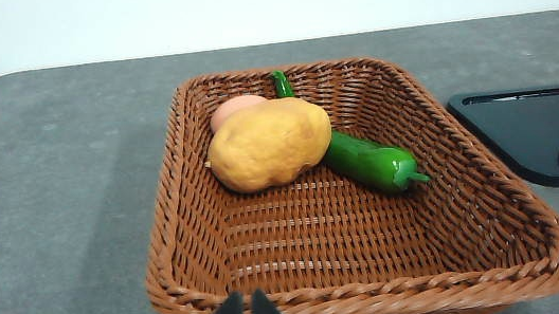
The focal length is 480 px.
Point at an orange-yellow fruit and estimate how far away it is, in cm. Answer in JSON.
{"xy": [269, 143], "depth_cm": 32.8}
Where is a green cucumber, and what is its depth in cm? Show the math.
Pixel: (367, 160)
Edge pixels: (370, 188), (382, 145)
Apparent size = √((382 − 370)² + (188 − 145)²) = 45 px
Real size ≈ 3.2 cm
Distance = focal length × real size / apparent size = 480 × 3.2 / 45 = 34.1 cm
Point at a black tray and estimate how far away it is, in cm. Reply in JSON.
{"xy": [526, 132], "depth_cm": 42.1}
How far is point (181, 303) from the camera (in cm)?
20.2
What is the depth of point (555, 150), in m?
0.390
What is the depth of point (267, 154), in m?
0.329
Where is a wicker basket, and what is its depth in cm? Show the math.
Pixel: (494, 241)
Edge pixels: (157, 203), (543, 203)
Apparent size = 543 − 157 = 386 px
Real size ≈ 19.5 cm
Distance = focal length × real size / apparent size = 480 × 19.5 / 386 = 24.2 cm
